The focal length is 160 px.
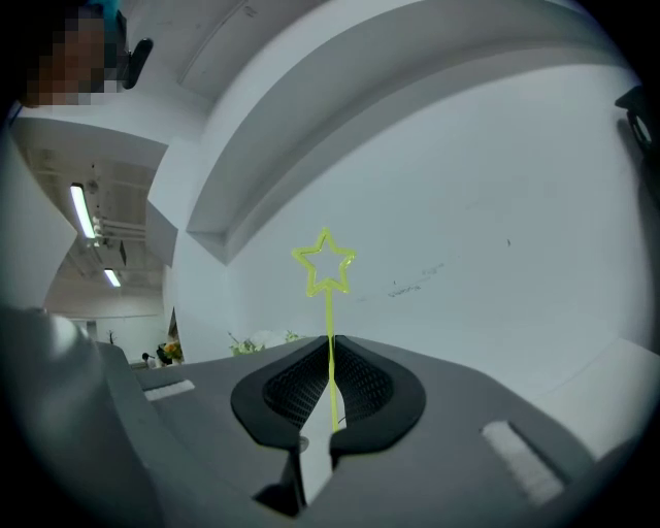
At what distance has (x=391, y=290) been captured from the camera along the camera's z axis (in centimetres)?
23.5

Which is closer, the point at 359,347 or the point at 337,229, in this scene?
the point at 359,347

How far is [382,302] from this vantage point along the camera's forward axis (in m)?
0.24

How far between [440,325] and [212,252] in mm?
732

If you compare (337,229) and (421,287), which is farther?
(337,229)

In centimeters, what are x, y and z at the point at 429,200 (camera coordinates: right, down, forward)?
(15.0, -9.3, 20.7)

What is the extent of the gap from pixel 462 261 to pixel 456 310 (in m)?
0.07

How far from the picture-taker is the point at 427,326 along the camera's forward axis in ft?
0.66

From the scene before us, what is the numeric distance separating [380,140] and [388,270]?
246mm

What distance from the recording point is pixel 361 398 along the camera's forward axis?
0.07 meters

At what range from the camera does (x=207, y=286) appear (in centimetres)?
47.5

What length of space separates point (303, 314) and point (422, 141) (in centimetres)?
40.7

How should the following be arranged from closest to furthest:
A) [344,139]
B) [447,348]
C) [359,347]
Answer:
1. [359,347]
2. [447,348]
3. [344,139]

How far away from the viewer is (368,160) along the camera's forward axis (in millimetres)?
259

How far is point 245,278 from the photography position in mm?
465

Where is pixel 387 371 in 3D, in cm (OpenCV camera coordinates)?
(2.4, 4.7, 5.7)

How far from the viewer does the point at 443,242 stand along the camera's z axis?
0.644 ft

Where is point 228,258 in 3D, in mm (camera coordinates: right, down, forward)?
(-406, -12, 548)

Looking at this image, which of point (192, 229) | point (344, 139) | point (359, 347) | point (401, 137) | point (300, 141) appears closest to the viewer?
point (359, 347)

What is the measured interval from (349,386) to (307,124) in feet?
1.57

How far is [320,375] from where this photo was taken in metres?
0.09

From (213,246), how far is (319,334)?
21.70 inches
